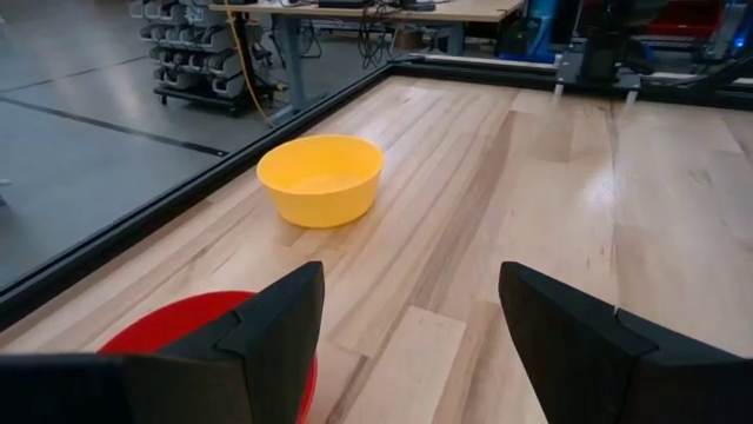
**Question:** The red bowl near (173, 320) — how much sideways and how much up or down to line up?
1. right by 5.2 inches / up by 3.1 inches
2. left by 5.2 inches / down by 3.1 inches
3. left by 5.2 inches / up by 3.1 inches
4. right by 5.2 inches / down by 3.1 inches
**Answer:** 2. left by 5.2 inches / down by 3.1 inches

**Question:** In the direction the fingers point, how far is the red bowl near (173, 320) ahead of the jaws?
1. 3.5 inches
2. 7.1 inches
3. 1.8 inches
4. 14.3 inches
**Answer:** 1. 3.5 inches

